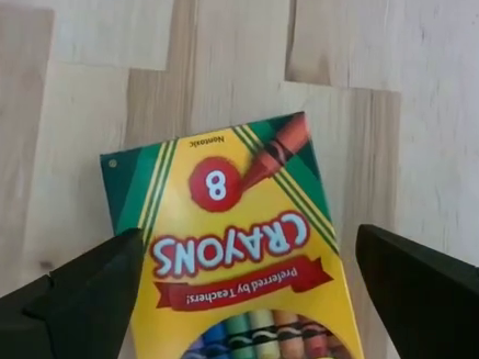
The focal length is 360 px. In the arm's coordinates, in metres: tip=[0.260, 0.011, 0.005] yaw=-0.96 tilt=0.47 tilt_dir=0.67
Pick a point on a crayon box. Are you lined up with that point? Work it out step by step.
Crayon box: pixel (243, 318)
Where the gripper would land: (258, 246)
Error right in the image ≈ -0.005 m
Error up in the image ≈ -0.022 m
Image right, in the arm's axes = (cos(yaw), sin(yaw)) = (cos(-0.96), sin(-0.96)) = (0.574, -0.819)
Image up, in the arm's axes = (-sin(yaw), cos(yaw)) = (0.819, 0.574)
Move = error right × image right + error up × image up = -0.005 × (0.574, -0.819) + (-0.022) × (0.819, 0.574) = (-0.021, -0.009) m
Goal = tip + move = (0.260, 0.011) + (-0.021, -0.009) = (0.239, 0.002) m
Length of the move = √((-0.021)² + (-0.009)²) = 0.023 m
Lined up (within 0.02 m)? 0.023 ≥ 0.02, so no
